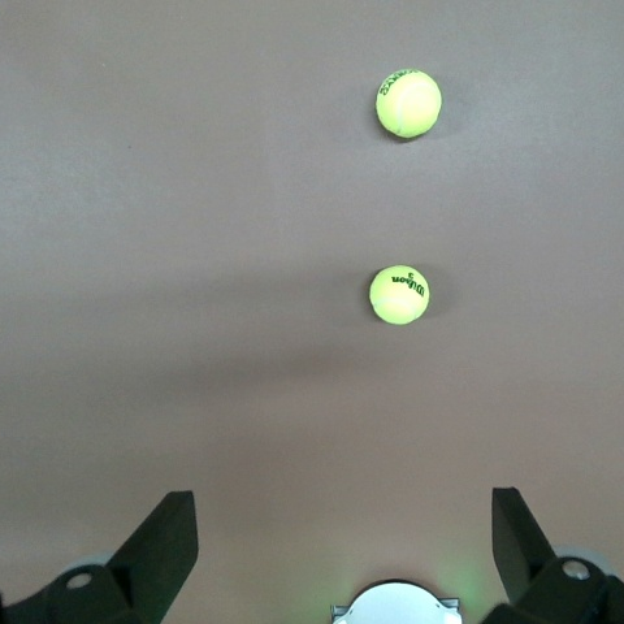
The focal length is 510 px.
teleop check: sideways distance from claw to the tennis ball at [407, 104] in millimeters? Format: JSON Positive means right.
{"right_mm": 45}
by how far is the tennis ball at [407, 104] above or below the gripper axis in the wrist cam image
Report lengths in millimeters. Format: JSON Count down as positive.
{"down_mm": -231}
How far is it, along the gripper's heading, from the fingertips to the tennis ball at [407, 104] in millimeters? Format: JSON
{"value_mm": 374}
